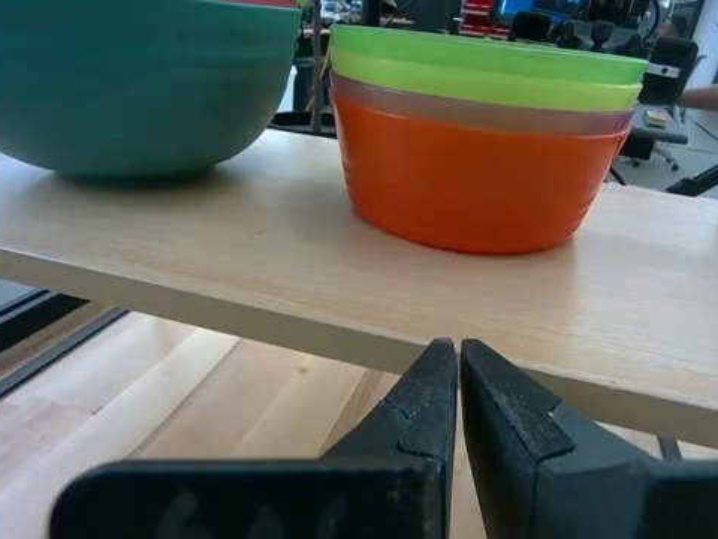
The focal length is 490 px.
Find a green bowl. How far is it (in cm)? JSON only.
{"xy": [401, 45], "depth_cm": 14.1}
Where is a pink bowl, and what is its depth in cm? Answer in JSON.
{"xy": [474, 114], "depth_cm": 14.1}
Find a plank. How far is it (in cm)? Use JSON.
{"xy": [670, 319], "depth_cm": 14.8}
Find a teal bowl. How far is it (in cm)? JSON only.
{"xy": [126, 96], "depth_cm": 16.0}
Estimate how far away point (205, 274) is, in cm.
14.1
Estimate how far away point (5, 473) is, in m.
0.243
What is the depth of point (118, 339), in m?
0.344
